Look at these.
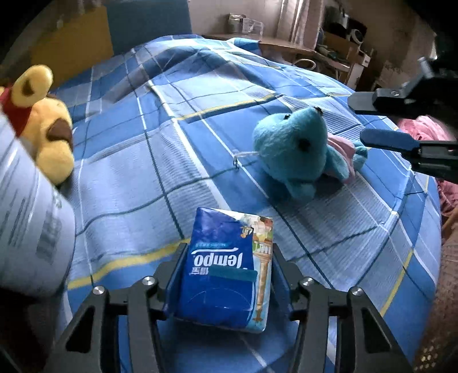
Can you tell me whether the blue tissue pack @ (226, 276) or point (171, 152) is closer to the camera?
blue tissue pack @ (226, 276)
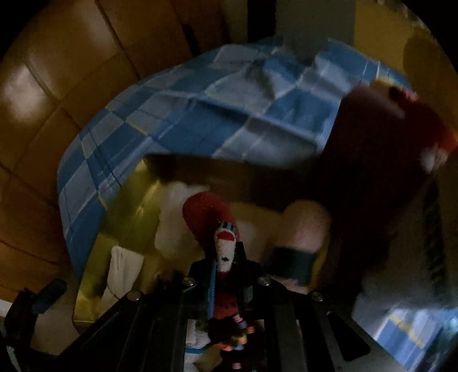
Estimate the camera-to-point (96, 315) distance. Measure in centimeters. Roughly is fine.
17
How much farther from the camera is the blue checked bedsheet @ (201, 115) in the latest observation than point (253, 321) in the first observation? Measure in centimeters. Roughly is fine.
24
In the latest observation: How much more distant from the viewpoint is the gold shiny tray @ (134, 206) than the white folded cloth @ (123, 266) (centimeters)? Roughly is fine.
5
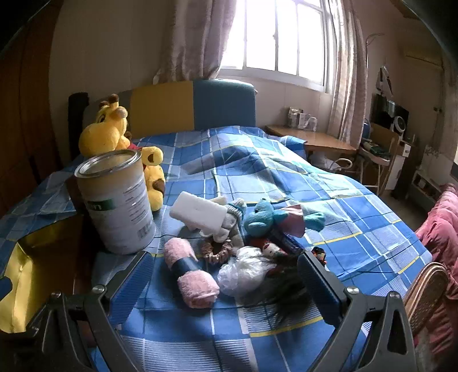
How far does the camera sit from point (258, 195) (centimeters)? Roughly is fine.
47
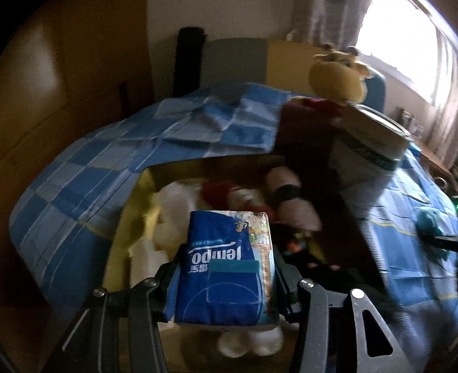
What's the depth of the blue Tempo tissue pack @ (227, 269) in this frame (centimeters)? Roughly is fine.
9
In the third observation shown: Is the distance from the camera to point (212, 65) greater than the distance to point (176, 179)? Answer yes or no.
yes
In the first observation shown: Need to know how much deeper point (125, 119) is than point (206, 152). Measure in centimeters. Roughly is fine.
3
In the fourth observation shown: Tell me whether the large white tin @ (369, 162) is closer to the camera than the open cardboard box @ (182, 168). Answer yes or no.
yes
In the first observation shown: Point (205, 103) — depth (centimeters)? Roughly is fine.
23
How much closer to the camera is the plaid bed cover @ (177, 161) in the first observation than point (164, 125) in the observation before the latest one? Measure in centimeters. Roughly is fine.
72
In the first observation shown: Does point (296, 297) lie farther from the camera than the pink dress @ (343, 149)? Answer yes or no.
no
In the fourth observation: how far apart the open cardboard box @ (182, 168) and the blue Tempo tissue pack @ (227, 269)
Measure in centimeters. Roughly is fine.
22
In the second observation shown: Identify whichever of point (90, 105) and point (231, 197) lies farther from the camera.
point (90, 105)
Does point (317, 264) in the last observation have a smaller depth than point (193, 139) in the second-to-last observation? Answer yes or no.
yes
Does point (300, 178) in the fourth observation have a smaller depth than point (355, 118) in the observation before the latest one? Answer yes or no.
yes
